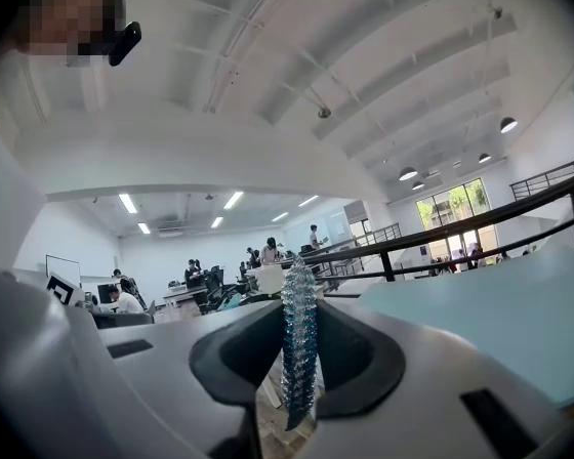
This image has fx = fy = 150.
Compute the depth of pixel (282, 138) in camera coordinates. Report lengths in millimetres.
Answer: 2931 millimetres
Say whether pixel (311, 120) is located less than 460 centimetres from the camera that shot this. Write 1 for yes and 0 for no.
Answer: 1
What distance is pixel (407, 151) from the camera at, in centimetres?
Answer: 397.4 centimetres
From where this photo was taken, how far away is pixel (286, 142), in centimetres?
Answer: 297.7 centimetres
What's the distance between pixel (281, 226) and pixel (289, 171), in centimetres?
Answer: 331.8 centimetres
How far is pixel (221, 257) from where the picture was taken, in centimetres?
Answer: 559.9 centimetres
